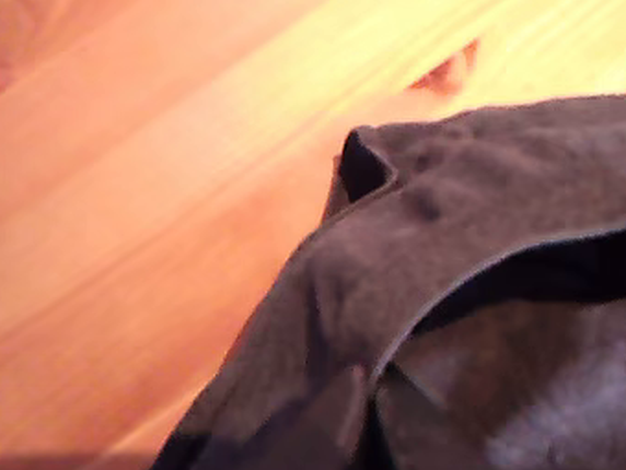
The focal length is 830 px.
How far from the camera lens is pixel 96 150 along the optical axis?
32.5 centimetres

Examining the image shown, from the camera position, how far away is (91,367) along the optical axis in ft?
1.007

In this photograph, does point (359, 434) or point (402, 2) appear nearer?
point (359, 434)

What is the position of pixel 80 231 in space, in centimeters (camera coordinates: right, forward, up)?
(-8.8, 31.9, 0.1)

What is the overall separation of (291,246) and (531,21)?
0.120 m

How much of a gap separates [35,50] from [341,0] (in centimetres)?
12.5

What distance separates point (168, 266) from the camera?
309 millimetres

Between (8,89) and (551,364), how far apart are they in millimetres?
234

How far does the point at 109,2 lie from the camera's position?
0.337 m

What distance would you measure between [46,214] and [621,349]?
0.212 m

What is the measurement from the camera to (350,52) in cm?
31.2

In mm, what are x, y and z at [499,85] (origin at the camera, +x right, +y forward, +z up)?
(68, 298, 54)

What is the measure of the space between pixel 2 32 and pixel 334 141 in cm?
14.7

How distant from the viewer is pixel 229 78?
1.048 feet

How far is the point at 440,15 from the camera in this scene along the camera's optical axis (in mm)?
308

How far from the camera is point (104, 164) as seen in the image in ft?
1.058

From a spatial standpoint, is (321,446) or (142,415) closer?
(321,446)

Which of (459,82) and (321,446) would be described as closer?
(321,446)

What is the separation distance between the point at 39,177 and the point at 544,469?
0.697ft

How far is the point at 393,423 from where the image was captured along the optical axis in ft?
0.359

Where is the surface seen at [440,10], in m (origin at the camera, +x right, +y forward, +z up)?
(0.048, 0.308, 0.084)
